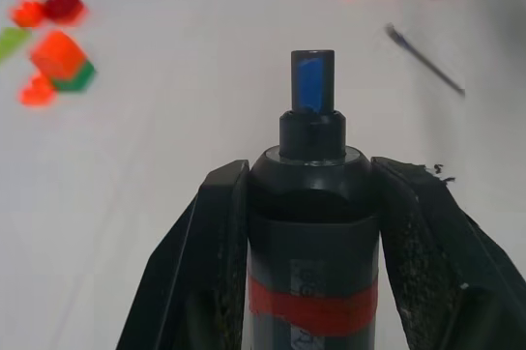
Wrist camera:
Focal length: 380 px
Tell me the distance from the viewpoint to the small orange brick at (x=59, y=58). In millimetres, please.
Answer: 354
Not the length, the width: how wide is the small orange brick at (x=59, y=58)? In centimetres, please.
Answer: 4.3
